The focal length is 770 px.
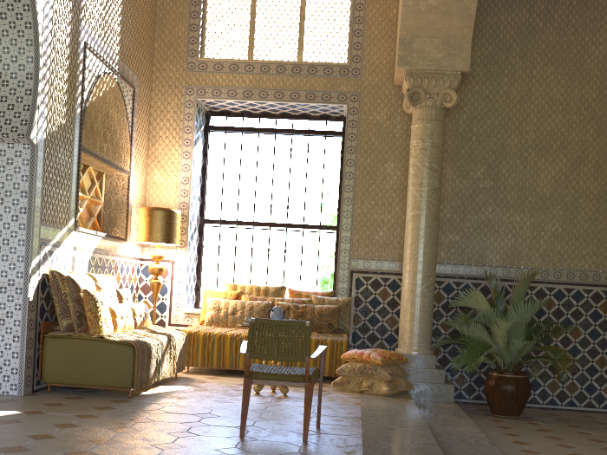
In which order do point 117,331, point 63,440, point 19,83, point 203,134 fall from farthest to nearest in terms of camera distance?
point 203,134 → point 117,331 → point 19,83 → point 63,440

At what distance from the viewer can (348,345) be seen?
505 inches

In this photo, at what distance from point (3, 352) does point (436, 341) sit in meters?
7.13

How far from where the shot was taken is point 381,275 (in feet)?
46.1

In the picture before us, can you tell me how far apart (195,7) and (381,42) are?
3508 mm

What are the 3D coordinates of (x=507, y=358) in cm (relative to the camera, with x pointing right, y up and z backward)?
(324, -208, -1208)

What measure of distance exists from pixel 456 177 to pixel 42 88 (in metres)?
7.52

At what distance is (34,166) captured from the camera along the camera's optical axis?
9.47 m

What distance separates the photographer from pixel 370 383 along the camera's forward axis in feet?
37.7

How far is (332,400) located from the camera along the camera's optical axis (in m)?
10.5

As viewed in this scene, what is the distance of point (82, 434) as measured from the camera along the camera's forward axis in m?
7.21

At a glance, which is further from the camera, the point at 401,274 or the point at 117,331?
the point at 401,274

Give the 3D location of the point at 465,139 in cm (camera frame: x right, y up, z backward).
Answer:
(293, 159, -1418)

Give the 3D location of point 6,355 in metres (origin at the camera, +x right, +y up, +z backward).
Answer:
(-3.66, -1.58, -9.32)

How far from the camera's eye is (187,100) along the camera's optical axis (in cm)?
1459

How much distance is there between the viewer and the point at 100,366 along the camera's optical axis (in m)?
9.60

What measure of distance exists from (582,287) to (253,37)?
7611 mm

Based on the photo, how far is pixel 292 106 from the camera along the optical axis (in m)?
14.7

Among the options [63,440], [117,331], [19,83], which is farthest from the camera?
[117,331]

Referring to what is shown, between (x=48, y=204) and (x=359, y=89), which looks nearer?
(x=48, y=204)

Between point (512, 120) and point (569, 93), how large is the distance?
1.11m

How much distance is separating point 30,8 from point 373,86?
6706mm

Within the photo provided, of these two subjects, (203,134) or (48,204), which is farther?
(203,134)
